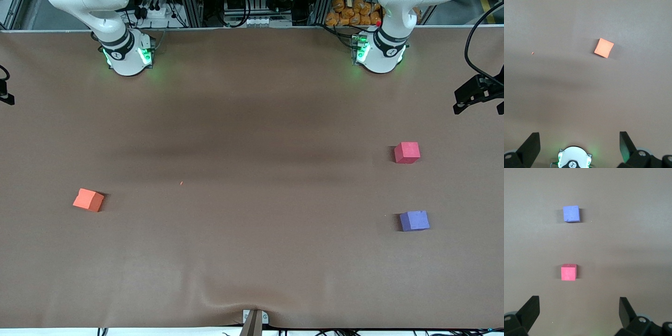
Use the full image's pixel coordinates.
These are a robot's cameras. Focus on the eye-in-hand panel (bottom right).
| fingertip offset to the purple cube @ <572, 214> | 0.054 metres to the left, 0.183 metres up, 0.395 metres forward |
| the pinkish-red cube @ <568, 272> distance to camera | 0.578 metres |
| lateral correction for the pinkish-red cube @ <568, 272> | 0.072 metres to the left |
